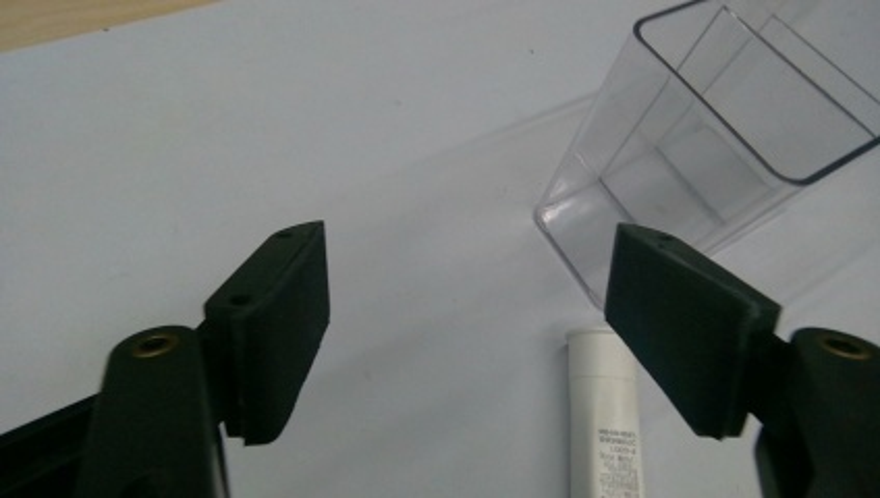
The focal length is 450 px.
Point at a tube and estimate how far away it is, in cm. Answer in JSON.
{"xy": [607, 416], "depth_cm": 16.2}
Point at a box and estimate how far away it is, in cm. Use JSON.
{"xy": [708, 135], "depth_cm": 11.4}
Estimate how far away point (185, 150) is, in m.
0.213
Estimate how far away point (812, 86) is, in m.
0.131
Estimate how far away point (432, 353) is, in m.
0.182
